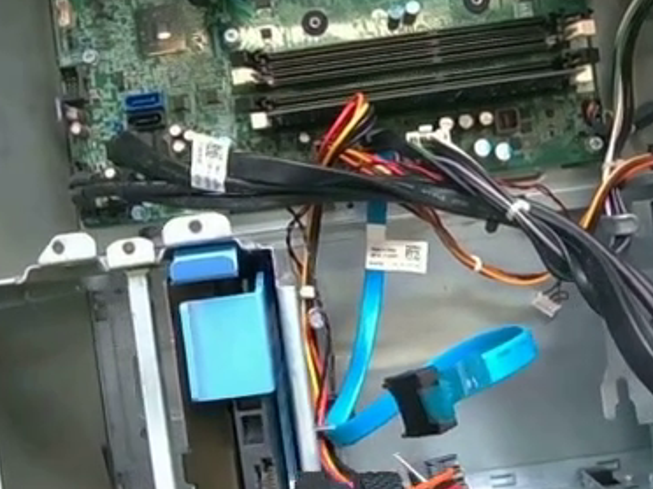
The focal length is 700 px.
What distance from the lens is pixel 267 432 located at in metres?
0.186

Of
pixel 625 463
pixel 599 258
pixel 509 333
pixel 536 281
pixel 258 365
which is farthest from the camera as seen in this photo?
pixel 625 463

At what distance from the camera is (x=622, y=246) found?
0.965ft

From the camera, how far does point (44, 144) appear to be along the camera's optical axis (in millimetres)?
290

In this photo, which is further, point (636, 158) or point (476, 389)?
point (636, 158)

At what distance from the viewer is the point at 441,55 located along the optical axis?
31.7cm

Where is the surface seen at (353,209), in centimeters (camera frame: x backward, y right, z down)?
(-33.4, 1.3, -1.7)

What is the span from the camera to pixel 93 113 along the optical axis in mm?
321

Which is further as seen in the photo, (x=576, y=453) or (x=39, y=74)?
(x=576, y=453)

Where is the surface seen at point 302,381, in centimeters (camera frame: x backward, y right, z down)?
(-19.2, -0.7, 3.8)

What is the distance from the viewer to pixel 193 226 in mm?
180

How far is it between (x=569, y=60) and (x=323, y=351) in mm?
168

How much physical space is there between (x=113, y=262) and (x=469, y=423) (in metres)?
0.220

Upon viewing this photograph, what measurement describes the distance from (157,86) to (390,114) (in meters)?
0.109

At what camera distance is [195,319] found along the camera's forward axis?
0.591 feet

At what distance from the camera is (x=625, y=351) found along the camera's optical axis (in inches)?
8.73

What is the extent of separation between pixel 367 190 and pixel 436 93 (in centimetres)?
6.5

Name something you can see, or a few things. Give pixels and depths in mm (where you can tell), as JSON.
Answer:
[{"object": "flat light-blue cable", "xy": [480, 361]}, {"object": "green motherboard", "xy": [392, 4], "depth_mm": 321}]
